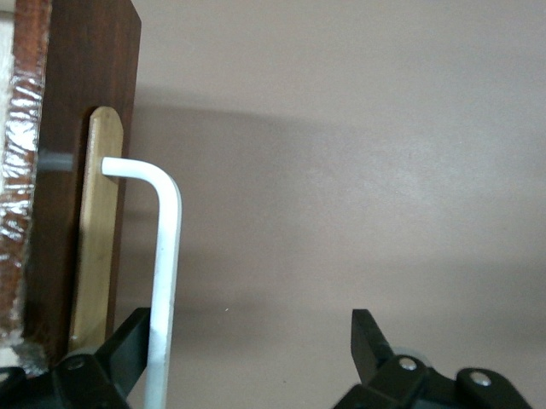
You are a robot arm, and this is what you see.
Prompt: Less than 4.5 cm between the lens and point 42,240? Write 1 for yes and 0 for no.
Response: 0

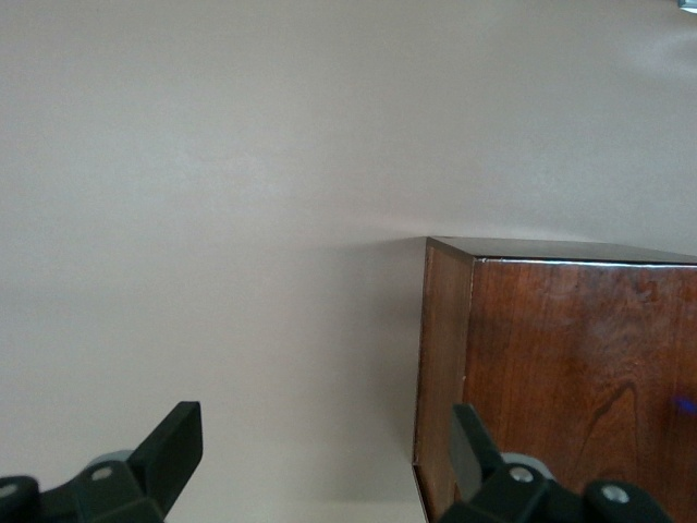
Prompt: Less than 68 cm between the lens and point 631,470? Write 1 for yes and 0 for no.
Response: 1

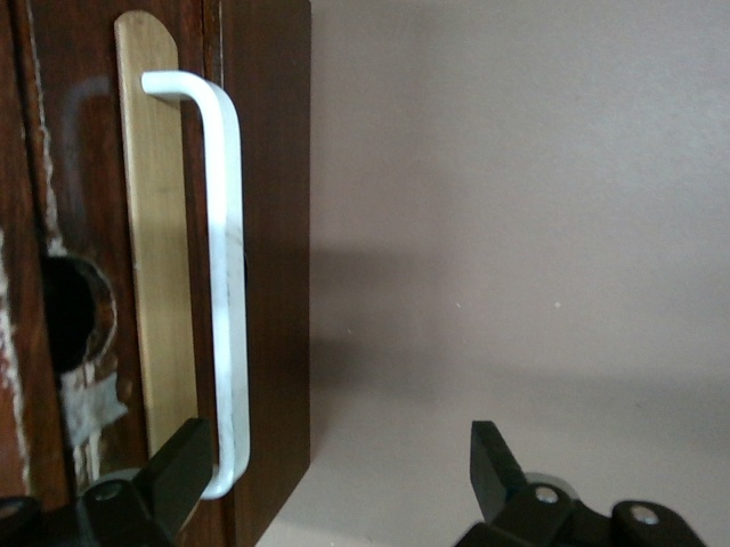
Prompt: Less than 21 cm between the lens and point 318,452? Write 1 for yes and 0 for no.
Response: 0

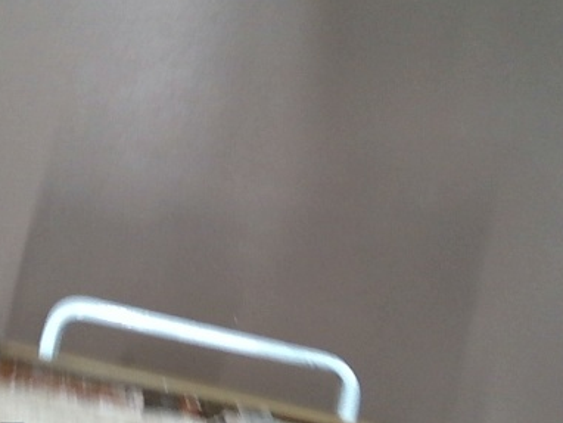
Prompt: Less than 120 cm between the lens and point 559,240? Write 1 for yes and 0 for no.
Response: 1

